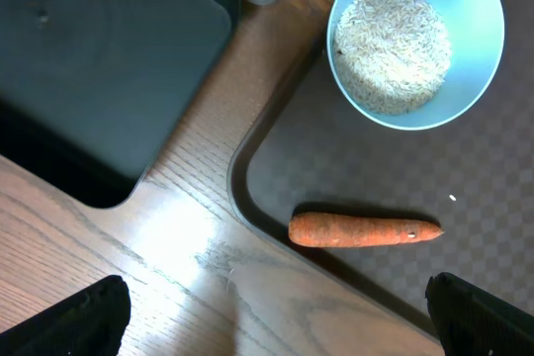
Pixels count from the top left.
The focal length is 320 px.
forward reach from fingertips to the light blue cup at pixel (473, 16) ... 18.3 cm
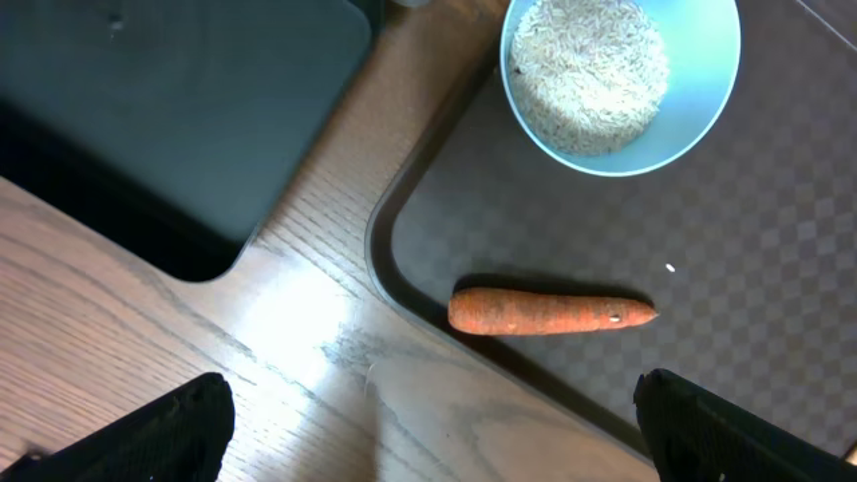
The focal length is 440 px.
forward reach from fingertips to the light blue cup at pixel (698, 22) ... 18.3 cm
